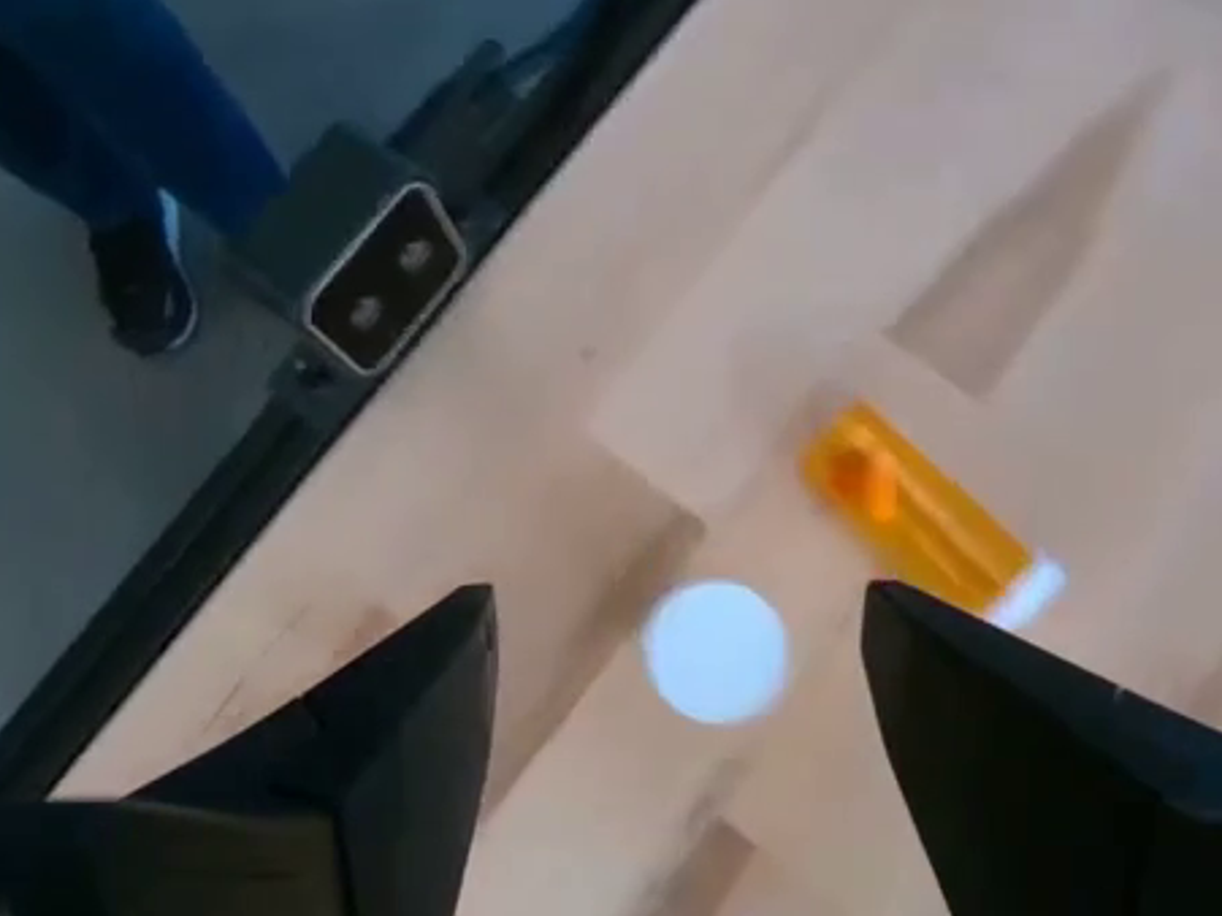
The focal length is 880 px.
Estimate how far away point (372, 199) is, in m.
0.187
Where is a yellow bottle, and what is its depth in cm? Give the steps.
Position in the image: (952, 551)
Opposite edges: (819, 439), (1033, 618)
Size in pixels = √((1033 - 819)² + (618 - 439)²) = 279 px
Physical size ≈ 6.4 cm
Depth = focal length · physical size / size in pixels = 880 · 6.4 / 279 = 20.2 cm
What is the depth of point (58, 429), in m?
1.105
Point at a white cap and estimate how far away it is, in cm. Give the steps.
Position in the image: (716, 643)
Opposite edges: (643, 653), (787, 653)
Size in pixels = 787 - 643 = 144 px
Physical size ≈ 2.7 cm
Depth = focal length · physical size / size in pixels = 880 · 2.7 / 144 = 16.5 cm
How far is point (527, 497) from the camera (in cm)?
23.0
